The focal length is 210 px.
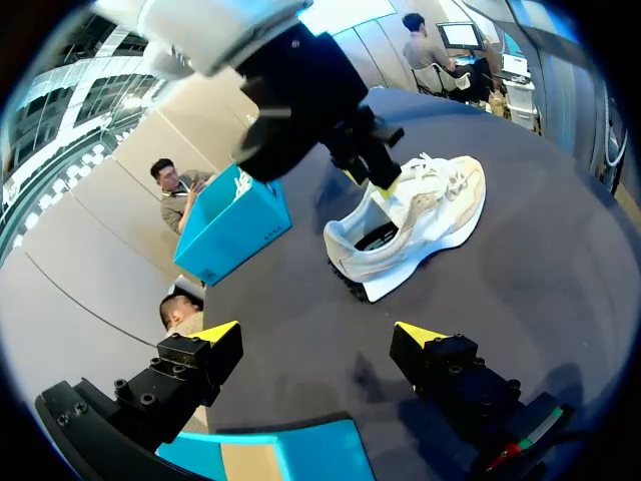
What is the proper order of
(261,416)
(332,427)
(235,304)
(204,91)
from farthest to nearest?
(204,91), (235,304), (261,416), (332,427)

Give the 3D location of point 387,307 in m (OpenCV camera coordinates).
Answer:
(0.095, 0.085, 0.274)

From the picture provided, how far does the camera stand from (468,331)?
0.633 ft

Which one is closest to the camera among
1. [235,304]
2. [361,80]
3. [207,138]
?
[361,80]

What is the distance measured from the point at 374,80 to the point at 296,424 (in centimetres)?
248.3

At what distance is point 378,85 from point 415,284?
226.9 cm

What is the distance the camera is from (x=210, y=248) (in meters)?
0.466

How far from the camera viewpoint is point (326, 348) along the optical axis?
28.5 cm

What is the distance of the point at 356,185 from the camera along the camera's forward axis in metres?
0.457

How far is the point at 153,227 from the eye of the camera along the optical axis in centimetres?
174.2

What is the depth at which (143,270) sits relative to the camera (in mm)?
1366

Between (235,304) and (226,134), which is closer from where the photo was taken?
(235,304)

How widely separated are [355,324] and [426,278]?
0.391ft

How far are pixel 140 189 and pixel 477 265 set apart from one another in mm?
2791

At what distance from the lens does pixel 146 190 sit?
71.75 inches

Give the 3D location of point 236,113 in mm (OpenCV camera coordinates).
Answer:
(-923, -1497, 1936)

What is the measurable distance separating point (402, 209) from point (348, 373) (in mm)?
221

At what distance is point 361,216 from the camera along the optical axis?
0.939ft

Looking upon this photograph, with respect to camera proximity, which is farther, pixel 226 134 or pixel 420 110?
pixel 226 134

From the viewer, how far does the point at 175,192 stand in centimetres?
145.1

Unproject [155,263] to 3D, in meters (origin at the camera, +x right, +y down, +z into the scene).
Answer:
(-1.522, 0.161, 1.554)

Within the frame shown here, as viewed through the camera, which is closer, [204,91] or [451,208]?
[451,208]

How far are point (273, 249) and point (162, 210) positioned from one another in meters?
1.542
